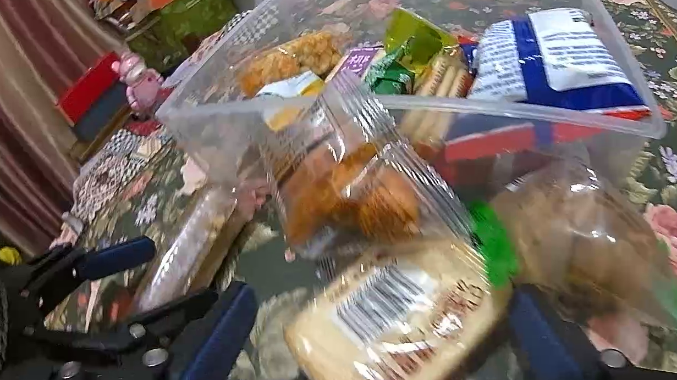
Depth from the camera, the pink toy seen at (139,80) as reference: is the barcode seen at (384,301) closer or farther?

Closer

If someone dragged the pink toy seen at (139,80) to the green strip seen at (494,243), would that drag bring the object closer to the camera or farther from it?

Closer

Using the green strip seen at (494,243) as the anchor, which vertical direction in the image is the barcode seen at (384,301)? Answer up or down.

Down

When the barcode seen at (384,301) is moved to the pink toy seen at (139,80), does it go right or left in the photo?

Left

